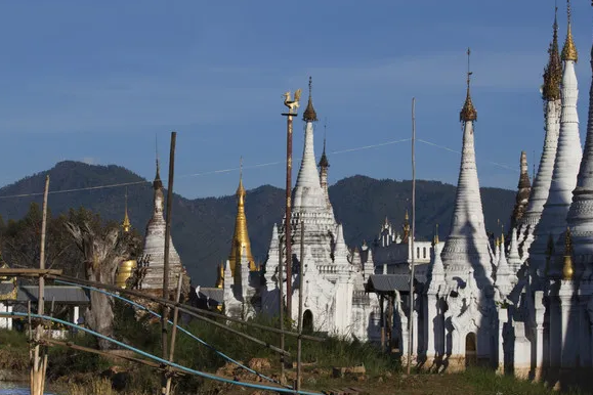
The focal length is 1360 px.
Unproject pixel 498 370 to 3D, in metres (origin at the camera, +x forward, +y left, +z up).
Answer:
(36.54, -5.44, -4.68)

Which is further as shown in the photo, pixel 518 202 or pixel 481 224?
pixel 518 202

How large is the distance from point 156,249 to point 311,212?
1517 cm

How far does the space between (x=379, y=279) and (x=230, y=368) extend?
2108 centimetres

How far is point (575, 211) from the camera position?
3656cm

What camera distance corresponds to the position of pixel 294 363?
33511mm

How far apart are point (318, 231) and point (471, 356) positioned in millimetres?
12483

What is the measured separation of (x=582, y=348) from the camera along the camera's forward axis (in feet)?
114

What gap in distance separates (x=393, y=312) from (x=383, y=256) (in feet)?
80.6

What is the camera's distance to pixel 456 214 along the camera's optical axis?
49.3 metres

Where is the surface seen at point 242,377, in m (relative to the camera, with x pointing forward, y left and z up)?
(30.45, 1.22, -4.04)

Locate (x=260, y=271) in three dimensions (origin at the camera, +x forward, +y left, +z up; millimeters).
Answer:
(56333, 1486, -3078)

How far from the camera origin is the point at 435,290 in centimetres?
4319

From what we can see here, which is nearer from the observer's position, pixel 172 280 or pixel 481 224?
pixel 481 224

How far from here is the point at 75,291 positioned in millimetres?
66110

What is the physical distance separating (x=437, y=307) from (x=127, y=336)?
10.3 m

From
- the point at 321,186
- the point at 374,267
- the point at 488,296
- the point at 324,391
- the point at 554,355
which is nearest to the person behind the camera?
the point at 324,391

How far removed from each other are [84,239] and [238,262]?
1390cm

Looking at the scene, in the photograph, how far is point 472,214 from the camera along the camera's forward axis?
48741mm

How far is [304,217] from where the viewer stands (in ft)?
173

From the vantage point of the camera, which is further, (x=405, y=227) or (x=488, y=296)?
(x=405, y=227)

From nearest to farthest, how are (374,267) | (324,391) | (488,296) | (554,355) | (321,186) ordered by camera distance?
1. (324,391)
2. (554,355)
3. (488,296)
4. (321,186)
5. (374,267)

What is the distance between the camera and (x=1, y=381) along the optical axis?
4399 cm
